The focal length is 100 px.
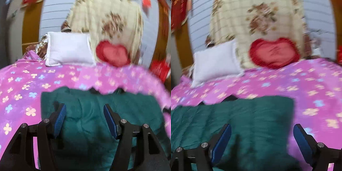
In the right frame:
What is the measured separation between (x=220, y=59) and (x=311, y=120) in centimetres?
71.2

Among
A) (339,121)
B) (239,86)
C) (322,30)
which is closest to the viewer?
(339,121)

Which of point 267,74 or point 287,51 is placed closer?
point 267,74

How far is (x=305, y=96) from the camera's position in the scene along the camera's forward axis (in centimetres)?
32.5

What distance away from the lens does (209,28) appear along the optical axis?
3.013ft

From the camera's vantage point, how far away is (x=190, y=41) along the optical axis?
3.230 ft

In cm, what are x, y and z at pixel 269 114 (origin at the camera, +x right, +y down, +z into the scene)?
(2.6, 5.6, 18.1)

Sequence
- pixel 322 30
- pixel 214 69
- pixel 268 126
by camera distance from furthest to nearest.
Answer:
pixel 322 30 → pixel 214 69 → pixel 268 126

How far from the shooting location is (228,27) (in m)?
0.78

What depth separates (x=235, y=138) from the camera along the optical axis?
0.14 m

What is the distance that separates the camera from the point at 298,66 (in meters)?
0.67

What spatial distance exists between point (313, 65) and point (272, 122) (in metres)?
0.65

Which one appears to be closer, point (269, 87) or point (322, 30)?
point (269, 87)

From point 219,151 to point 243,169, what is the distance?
64 millimetres

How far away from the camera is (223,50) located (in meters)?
0.74

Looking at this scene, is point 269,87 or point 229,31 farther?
point 229,31

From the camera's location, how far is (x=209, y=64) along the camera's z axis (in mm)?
685

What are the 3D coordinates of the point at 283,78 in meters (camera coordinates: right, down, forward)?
(0.143, -0.037, 0.501)

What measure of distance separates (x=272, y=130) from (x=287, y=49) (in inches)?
32.17

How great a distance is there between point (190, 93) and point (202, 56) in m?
0.36

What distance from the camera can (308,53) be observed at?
29.74 inches

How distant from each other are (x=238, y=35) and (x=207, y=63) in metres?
0.39

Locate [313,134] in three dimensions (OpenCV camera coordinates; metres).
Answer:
(0.138, 0.112, 0.179)
